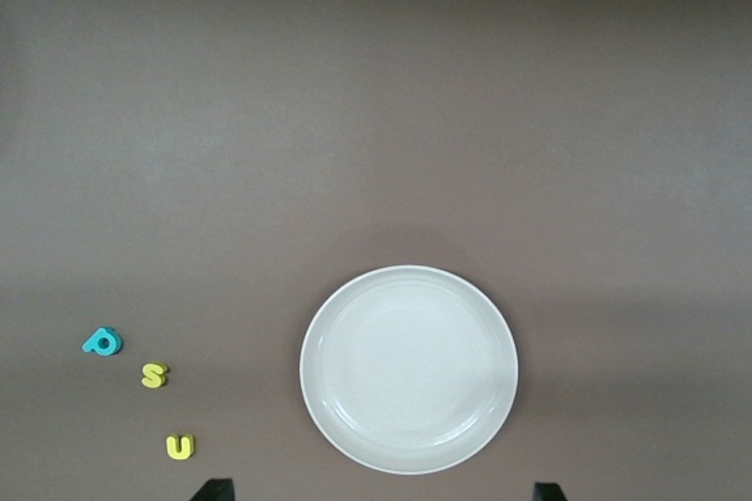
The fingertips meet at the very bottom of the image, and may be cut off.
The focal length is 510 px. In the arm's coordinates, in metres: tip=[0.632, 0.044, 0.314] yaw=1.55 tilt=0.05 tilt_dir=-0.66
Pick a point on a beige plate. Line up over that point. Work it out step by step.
Beige plate: pixel (410, 370)
Spot straight below the gripper: (416, 321)
Gap right in the image ~ -0.007 m
Gap up in the image ~ -0.048 m
Image right, in the arm's axes = (cos(yaw), sin(yaw)) = (cos(1.55), sin(1.55)) = (0.021, 1.000)
Image up, in the arm's axes = (-sin(yaw), cos(yaw)) = (-1.000, 0.021)
Move = gap right * image right + gap up * image up = -0.007 * (0.021, 1.000) + (-0.048) * (-1.000, 0.021) = (0.048, -0.008) m
New position = tip + move = (0.632, 0.044) + (0.048, -0.008) = (0.680, 0.036) m
Length of the move = sqrt(0.048**2 + (-0.008)**2) = 0.049 m
Lined up already (within 0.02 m)? 0.049 >= 0.02, so no
